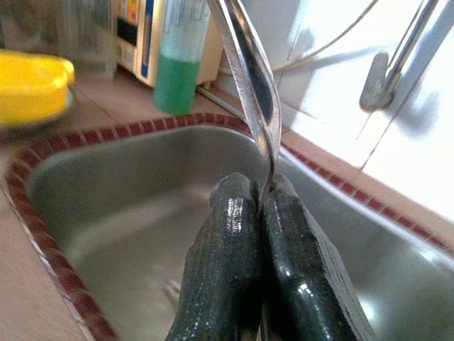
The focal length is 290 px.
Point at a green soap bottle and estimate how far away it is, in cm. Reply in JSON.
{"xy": [186, 19], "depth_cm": 35.6}
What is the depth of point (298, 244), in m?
0.060
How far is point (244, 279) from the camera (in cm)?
5.6
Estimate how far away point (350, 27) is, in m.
0.374
